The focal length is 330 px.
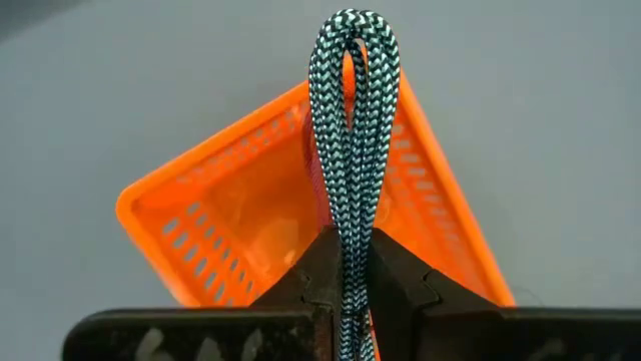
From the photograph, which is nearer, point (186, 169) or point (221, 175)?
point (186, 169)

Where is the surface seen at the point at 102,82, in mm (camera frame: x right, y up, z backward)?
(-100, 46, -146)

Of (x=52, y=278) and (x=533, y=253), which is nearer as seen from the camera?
(x=52, y=278)

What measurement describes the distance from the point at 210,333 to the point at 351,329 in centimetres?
6.1

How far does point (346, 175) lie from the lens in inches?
3.35

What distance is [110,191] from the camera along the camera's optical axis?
154mm

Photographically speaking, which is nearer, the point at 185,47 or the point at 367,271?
the point at 367,271

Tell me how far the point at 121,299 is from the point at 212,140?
11.2cm

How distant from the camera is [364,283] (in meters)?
0.090

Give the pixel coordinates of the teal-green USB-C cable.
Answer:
[350,110]

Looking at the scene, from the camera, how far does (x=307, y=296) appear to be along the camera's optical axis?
61 mm

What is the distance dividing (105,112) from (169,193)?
2.29 inches

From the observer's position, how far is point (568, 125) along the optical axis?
18.1cm

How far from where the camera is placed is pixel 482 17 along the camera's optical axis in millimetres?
165

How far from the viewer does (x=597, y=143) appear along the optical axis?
0.185 metres

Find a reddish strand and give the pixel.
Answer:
(312,171)

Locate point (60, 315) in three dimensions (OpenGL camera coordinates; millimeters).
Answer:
(-131, -65, -160)

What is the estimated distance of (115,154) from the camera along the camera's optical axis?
152mm

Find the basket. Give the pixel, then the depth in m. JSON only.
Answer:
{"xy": [230, 231], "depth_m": 0.166}

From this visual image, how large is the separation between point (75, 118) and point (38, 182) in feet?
0.113
